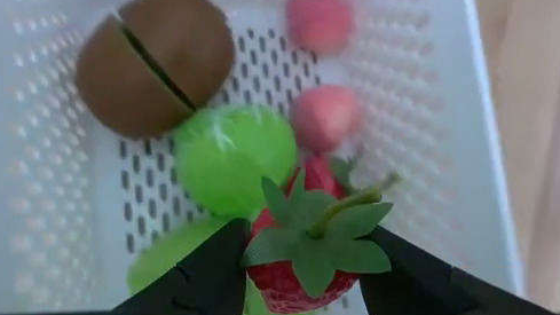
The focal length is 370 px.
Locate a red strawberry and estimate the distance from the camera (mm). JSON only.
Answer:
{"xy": [302, 251], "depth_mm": 82}

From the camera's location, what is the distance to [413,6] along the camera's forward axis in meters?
0.148

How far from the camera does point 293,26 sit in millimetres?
190

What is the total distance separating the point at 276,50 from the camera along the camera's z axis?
0.643 ft

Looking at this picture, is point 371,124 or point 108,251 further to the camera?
point 371,124

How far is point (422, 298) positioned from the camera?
0.068m

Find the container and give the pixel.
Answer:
(29, 229)

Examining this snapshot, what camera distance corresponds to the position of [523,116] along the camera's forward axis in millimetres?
229

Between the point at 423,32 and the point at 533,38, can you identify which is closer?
the point at 423,32

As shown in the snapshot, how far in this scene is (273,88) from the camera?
19.2cm

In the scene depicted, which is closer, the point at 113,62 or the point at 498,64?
the point at 113,62

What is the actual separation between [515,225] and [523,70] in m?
0.096

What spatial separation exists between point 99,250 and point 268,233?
111 millimetres

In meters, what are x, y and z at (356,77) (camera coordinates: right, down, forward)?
(0.039, -0.041, 0.192)

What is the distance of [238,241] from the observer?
3.50 inches

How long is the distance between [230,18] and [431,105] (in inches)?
4.32

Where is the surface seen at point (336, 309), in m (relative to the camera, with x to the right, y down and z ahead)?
(0.028, 0.076, 0.182)

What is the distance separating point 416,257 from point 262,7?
160mm

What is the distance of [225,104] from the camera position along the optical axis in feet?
0.604
